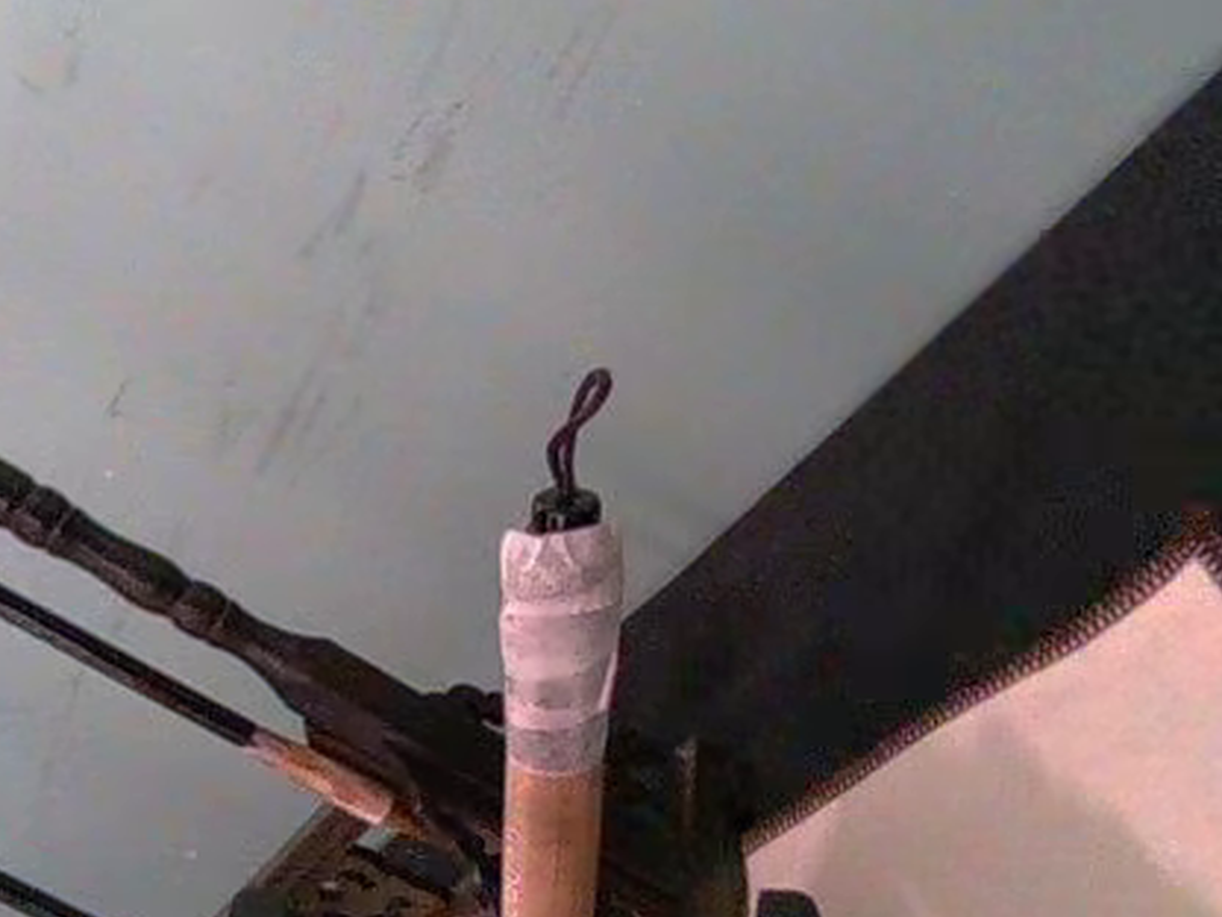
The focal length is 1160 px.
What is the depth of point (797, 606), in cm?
36.3
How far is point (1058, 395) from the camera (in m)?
0.300
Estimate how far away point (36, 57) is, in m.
0.368
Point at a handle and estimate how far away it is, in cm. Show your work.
Pixel: (550, 856)
Edges: (503, 837), (600, 839)
Apparent span = sqrt((600 - 503)**2 + (839 - 837)**2) = 97 px
True span ~ 1.3 cm
Depth = focal length * true span / apparent span = 1160 * 1.3 / 97 = 15.5 cm
